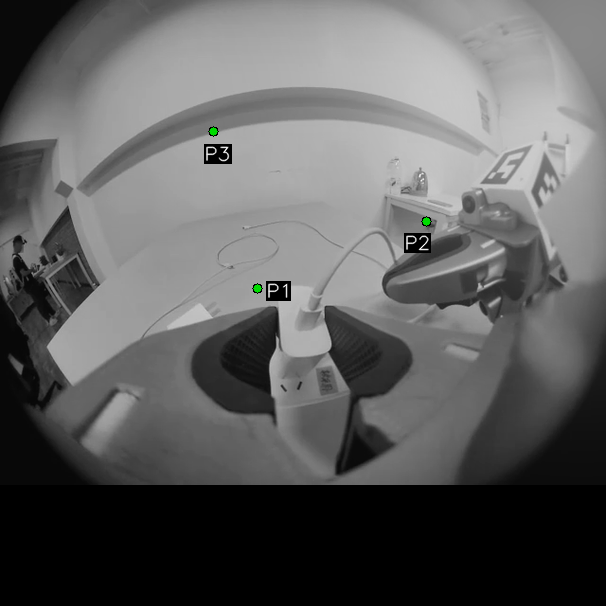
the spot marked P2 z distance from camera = 116.6cm
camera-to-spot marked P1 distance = 25.1cm
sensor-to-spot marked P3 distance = 76.8cm
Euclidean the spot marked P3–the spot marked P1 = 113.9cm
